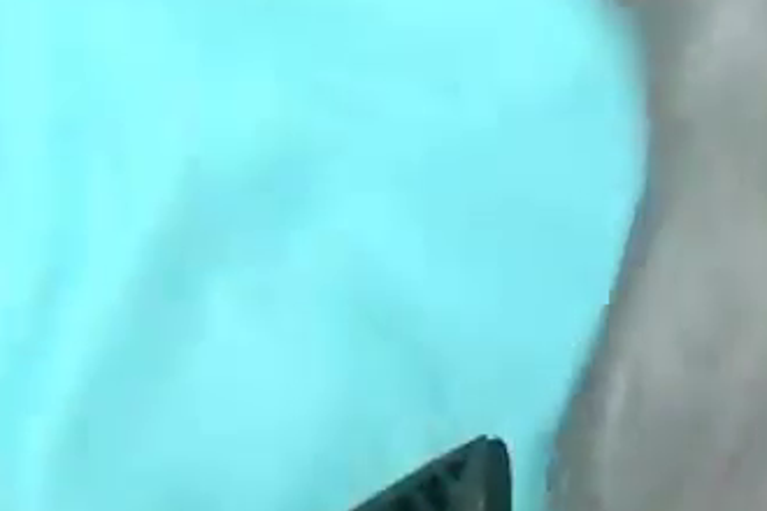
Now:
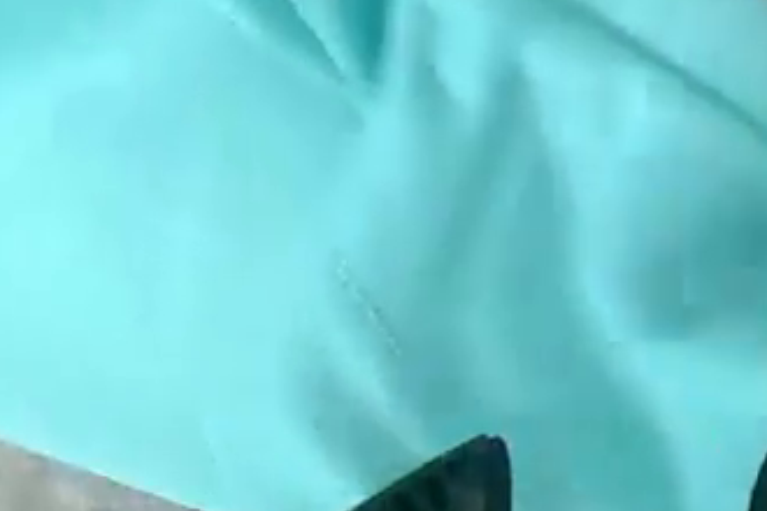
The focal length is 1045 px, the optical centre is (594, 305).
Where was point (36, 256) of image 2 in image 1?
out of view
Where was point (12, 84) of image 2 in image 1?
out of view
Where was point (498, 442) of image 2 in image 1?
on the gripper
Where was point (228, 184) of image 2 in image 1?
out of view
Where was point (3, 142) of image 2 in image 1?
out of view
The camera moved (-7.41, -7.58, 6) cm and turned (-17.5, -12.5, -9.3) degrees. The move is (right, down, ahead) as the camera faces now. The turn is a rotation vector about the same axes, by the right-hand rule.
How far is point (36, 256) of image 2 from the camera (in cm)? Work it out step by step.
Match in image 1: out of view, so can't triangulate
Depth: about 16.1 cm
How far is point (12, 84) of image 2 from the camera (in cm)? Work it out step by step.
Match in image 1: out of view, so can't triangulate
Depth: about 14.4 cm
